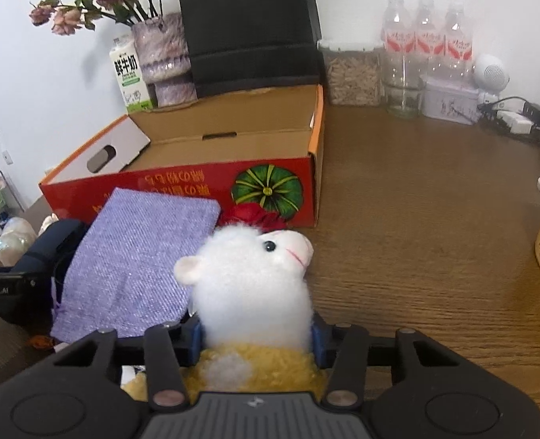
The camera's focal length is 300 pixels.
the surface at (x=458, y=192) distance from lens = 10.7 in.
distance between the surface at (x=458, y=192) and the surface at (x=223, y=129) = 13.6 in.
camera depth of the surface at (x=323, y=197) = 11.4 in.
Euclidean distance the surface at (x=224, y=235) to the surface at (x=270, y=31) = 18.6 in.
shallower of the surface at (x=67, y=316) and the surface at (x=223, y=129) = The surface at (x=67, y=316).
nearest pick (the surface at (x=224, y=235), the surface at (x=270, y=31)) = The surface at (x=224, y=235).
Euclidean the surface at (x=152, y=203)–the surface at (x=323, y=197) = 6.4 in.
